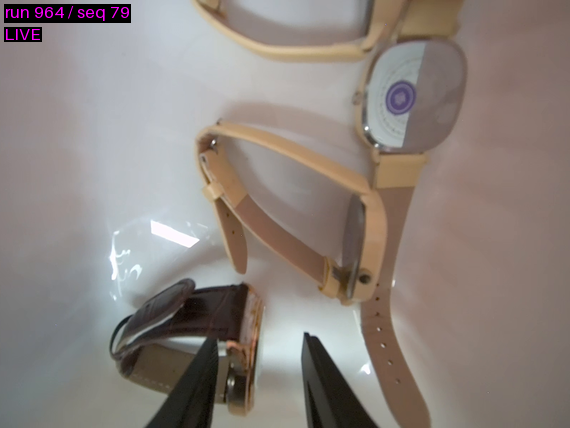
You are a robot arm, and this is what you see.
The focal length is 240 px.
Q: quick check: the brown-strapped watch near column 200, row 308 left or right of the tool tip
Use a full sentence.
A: Relative to my fingers, the brown-strapped watch near column 200, row 308 is on my left.
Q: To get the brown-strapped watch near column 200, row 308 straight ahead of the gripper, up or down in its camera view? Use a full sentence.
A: To point straight at the brown-strapped watch near column 200, row 308, the robot's hand shifts in its camera picture up.
